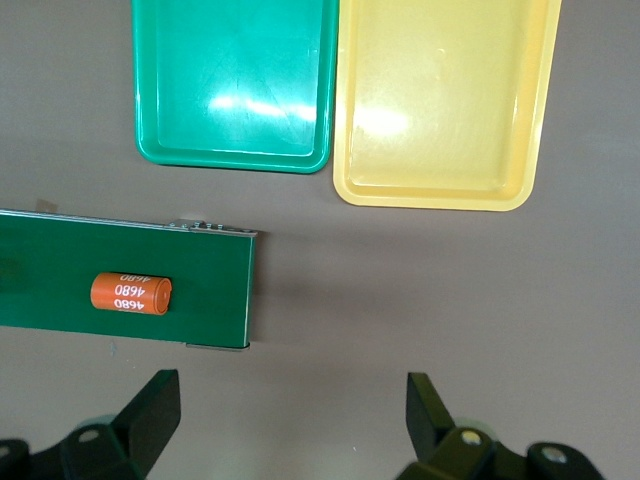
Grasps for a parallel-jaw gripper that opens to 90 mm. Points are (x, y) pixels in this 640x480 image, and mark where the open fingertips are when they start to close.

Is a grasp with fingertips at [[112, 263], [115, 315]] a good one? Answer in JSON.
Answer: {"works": true}

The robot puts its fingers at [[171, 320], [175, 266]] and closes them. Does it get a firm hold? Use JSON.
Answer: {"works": false, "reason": "slips"}

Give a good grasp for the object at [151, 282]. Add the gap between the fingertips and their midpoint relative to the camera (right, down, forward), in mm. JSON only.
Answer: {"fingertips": [[132, 267], [133, 314]], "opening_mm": 63, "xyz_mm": [-239, 62, 486]}

